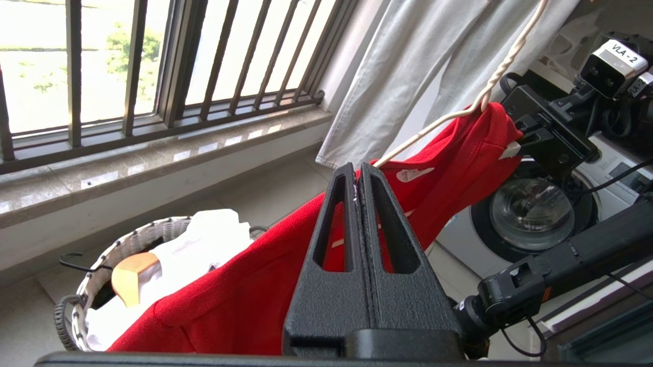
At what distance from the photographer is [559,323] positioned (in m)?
1.546

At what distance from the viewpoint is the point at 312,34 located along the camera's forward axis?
4.378 feet

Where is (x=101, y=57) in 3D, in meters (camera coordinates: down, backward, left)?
(-0.297, -0.756, 0.519)

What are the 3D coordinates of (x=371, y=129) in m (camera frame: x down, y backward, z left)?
(-0.171, -1.001, -0.132)

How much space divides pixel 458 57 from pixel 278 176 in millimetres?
987

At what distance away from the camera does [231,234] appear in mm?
779

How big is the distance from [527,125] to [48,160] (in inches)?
37.48

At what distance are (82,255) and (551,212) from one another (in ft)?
5.170

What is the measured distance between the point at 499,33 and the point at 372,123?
1.287 feet

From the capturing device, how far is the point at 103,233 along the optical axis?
3.159ft

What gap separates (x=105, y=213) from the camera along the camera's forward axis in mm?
915

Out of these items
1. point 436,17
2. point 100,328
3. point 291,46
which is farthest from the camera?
point 291,46

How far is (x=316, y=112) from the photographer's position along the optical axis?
156.2 cm

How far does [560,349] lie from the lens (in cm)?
145.3

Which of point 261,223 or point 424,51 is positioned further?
point 261,223

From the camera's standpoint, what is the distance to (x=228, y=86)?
116.9 centimetres

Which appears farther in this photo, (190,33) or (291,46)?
(291,46)

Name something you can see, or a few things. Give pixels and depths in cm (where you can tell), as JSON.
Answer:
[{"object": "laundry basket", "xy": [105, 257], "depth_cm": 64.1}, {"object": "wooden hanger", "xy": [130, 278]}]
